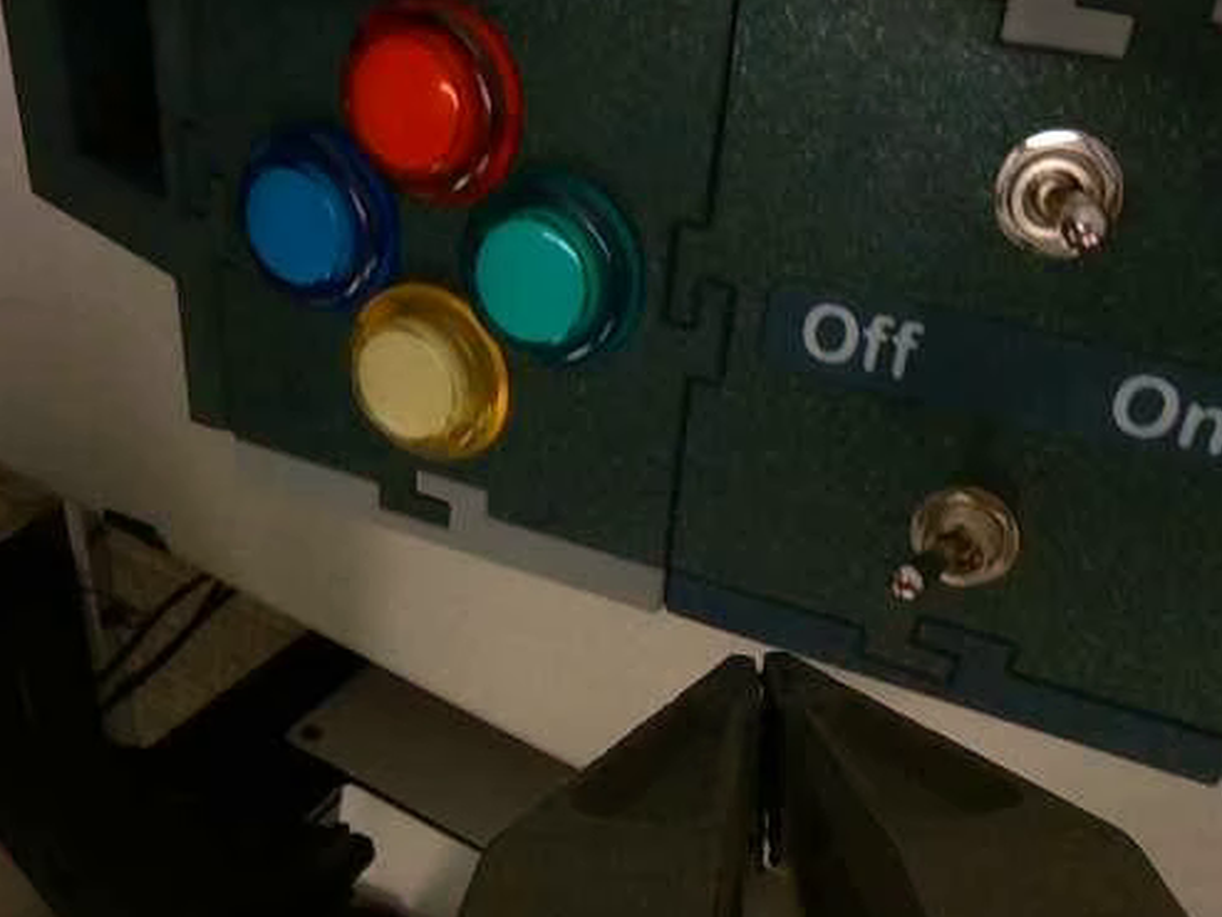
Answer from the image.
**To grasp the bottom switch at (962, 544), what opening width is needed (cm)? Number only.**
1.8

**Camera distance of the bottom switch at (962, 544) (cm)? Number only.**
16.6

**How far is the bottom switch at (962, 544) from the top switch at (1067, 194) (cm)? Number only.**
5.4

